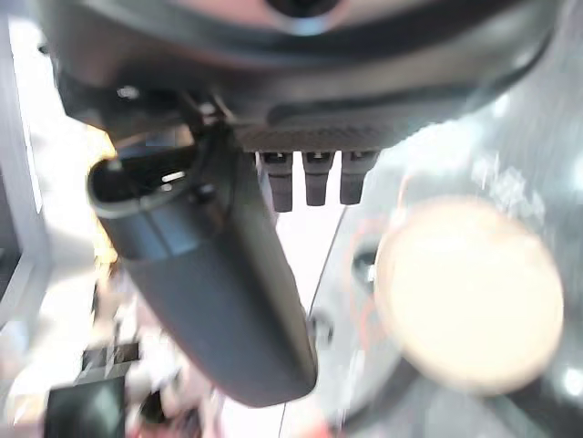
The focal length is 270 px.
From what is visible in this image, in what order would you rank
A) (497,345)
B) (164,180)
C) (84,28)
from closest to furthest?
(84,28) → (164,180) → (497,345)

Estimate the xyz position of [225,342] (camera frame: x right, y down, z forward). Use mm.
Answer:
(-19, 35, 80)

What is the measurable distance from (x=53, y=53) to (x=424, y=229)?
32.5 centimetres

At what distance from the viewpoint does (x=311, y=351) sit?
0.361 ft

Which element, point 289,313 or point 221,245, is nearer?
point 221,245

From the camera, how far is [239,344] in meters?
0.082

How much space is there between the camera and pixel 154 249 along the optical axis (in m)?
0.060

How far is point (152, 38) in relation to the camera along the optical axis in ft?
0.143

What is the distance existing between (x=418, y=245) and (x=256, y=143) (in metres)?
0.288

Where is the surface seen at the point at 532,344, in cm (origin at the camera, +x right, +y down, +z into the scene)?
(20.1, 9.8, 22.0)

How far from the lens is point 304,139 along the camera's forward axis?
0.231 ft

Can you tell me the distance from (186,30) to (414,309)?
341 millimetres

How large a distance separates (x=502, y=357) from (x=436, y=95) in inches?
11.25

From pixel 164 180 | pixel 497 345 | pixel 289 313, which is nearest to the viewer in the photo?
pixel 164 180

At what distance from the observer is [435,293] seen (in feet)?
0.962

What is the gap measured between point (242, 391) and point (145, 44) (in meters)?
0.100

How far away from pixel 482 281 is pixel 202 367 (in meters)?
0.268

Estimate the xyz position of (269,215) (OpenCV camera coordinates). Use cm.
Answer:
(-0.6, -0.3, 8.1)

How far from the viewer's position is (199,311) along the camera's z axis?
7.2 centimetres

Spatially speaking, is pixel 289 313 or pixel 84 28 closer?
pixel 84 28

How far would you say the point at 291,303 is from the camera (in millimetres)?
91

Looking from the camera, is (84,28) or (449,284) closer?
(84,28)

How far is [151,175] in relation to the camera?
6.4 centimetres
